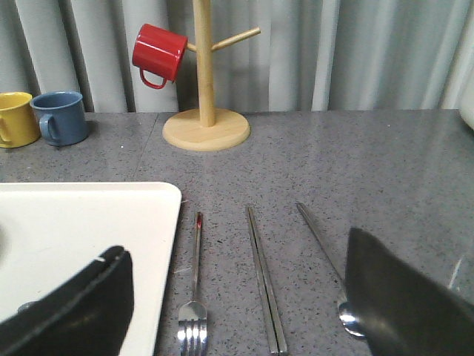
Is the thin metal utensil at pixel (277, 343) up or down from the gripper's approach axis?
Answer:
Down
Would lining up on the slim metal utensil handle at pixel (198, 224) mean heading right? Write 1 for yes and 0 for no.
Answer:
0
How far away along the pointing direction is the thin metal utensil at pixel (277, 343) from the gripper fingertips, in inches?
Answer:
5.2 inches
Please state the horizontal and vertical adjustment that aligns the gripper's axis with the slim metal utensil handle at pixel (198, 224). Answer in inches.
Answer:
1.9 inches left, then 5.3 inches down
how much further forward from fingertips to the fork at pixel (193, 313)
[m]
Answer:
0.159 metres
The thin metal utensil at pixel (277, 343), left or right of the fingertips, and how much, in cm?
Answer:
3.1 centimetres right
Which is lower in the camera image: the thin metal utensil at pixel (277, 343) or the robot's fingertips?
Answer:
The thin metal utensil at pixel (277, 343)
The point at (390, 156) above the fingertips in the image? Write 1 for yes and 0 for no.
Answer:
1
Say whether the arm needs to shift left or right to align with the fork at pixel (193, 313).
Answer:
Left
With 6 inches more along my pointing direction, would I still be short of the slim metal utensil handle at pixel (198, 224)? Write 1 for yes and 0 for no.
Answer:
1
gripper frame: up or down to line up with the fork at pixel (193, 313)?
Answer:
Down
